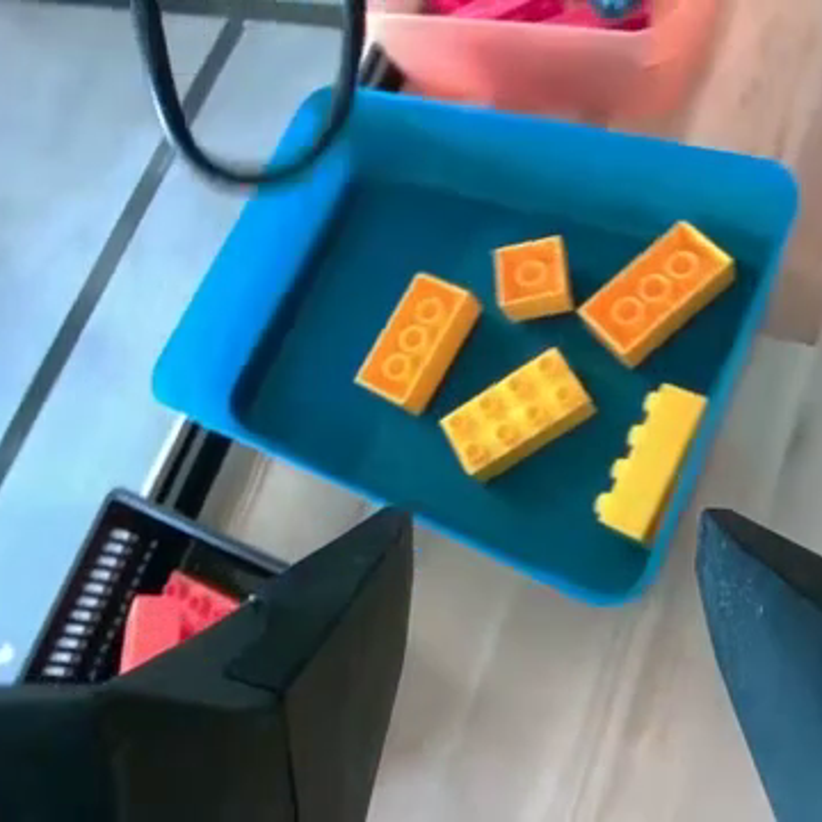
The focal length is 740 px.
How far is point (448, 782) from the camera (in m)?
0.316
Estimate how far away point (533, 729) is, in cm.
31.2
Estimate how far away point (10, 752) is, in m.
0.035
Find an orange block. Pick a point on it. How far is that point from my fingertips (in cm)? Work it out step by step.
Where the fingertips would meet: at (569, 547), depth ≈ 11.0 cm
Orange block: at (674, 277), depth ≈ 33.2 cm
Ahead = object depth - fingertip depth = 33.2 - 11.0 = 22.2 cm
Right of the fingertips ≈ 6.8 cm
Down from the fingertips ≈ -8.2 cm
Straight-line distance = sqrt(ahead^2 + right^2 + down^2) = sqrt(22.2^2 + 6.8^2 + (-8.2)^2) = 24.6 cm
